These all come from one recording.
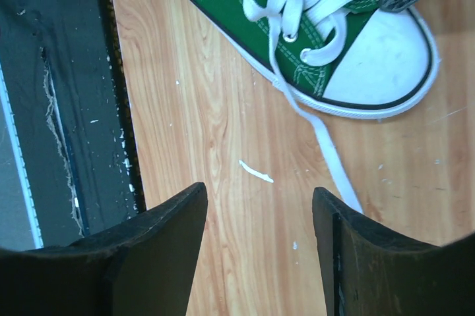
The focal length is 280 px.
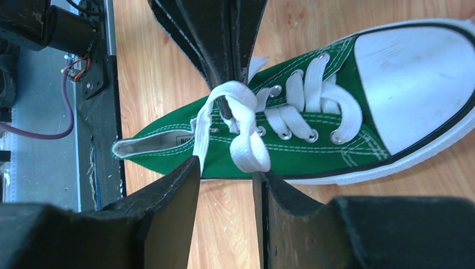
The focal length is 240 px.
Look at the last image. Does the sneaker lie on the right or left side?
right
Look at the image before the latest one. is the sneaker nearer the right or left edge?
right
